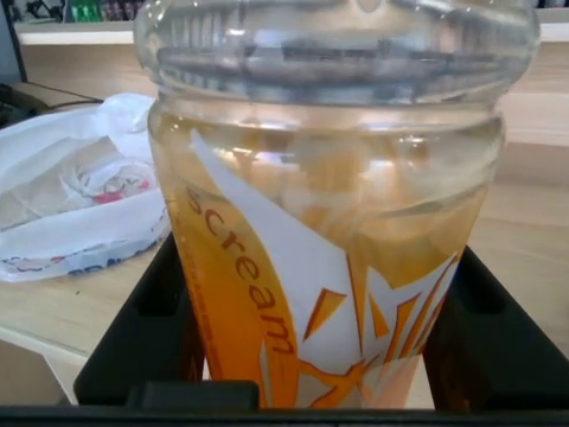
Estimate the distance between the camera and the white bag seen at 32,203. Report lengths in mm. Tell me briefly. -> 502 millimeters from the camera.
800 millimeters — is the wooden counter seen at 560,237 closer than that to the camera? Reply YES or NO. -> YES
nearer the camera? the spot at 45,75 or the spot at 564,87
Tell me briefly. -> The spot at 564,87 is nearer.
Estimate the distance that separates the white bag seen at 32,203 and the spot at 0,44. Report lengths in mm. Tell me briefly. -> 349 millimeters or so.
